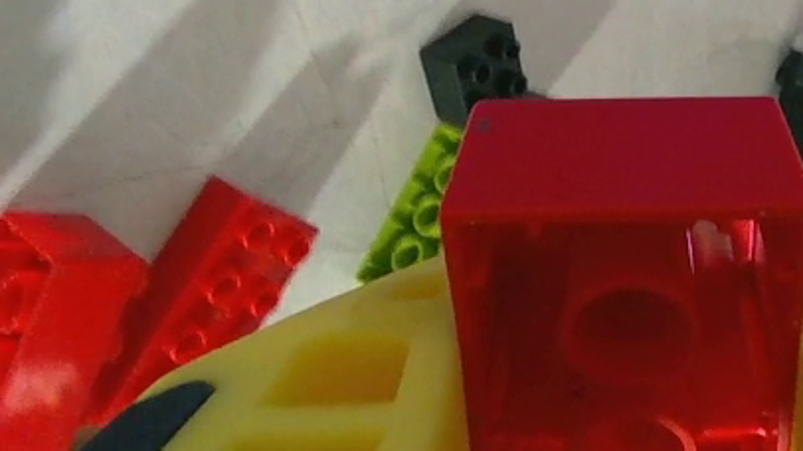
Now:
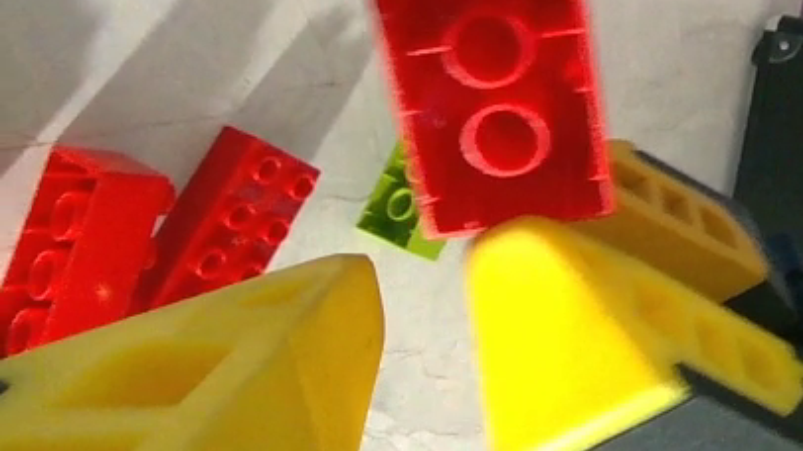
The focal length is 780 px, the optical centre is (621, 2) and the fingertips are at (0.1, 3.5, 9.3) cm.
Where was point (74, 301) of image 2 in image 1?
[20, 408]
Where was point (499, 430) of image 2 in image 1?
out of view
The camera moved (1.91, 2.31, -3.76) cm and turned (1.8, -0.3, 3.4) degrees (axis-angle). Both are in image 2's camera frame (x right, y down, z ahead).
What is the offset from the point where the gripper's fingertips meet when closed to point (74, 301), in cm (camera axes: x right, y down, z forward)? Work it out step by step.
Match in image 1: (20, 408)
Lens distortion: small
Without the rotation = (20, 408) rotated by (-1.8, 0.3, -3.4) degrees = (42, 474)
Disparity in y = 474 − 301 = 173 px
Pixels from centre = 474 − 2 = 472 px
Depth = (focal length × move down − pixels from centre × move ahead) ÷ disparity = (780 × 2.31 − 472 × (-3.76)) ÷ 173 = (1801.8 − (-1774.72)) ÷ 173 = 3576.52 ÷ 173 = 20.7 cm
Right of the camera ≈ -14.8 cm
Down from the camera ≈ 8.0 cm
Offset = (right, down, depth) − fingertips = (-14.8, 8.0, 20.7) − (0.1, 3.5, 9.3) = (-14.9, 4.5, 11.4) cm
Between the fingers? no
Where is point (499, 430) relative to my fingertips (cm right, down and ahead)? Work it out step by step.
Match in image 1: out of view, so can't triangulate
Estimated depth ≈ 12.0 cm
Right of the camera = (x − centre x) × depth ÷ focal length = (499 − 621) × 12.0 ÷ 780 = -1.9 cm
Down from the camera = (y − centre y) × depth ÷ focal length = (430 − 2) × 12.0 ÷ 780 = 6.6 cm
Offset = (right, down, depth) − fingertips = (-1.9, 6.6, 12.0) − (0.1, 3.5, 9.3) = (-2.0, 3.1, 2.7) cm
Between the fingers? no
